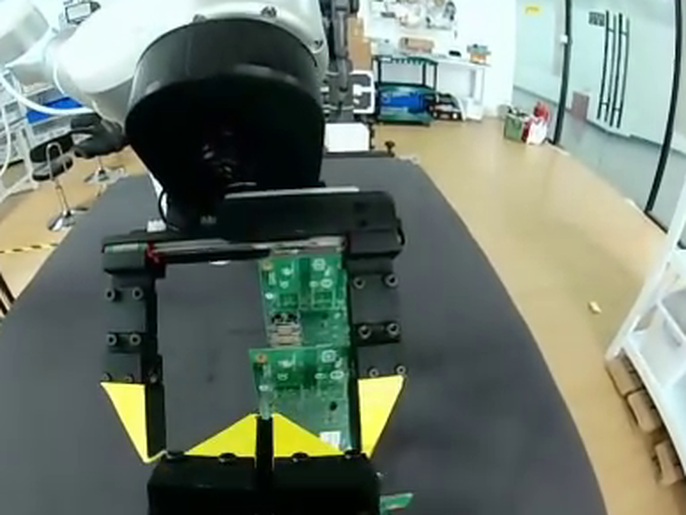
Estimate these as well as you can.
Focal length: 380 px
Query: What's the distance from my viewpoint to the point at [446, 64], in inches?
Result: 143.1 inches.
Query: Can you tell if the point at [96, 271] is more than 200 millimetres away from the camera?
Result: Yes.
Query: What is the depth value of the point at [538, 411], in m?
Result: 0.299 metres.
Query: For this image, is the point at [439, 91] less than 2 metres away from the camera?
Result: No.
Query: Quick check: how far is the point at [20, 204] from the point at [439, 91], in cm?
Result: 440.0 centimetres.
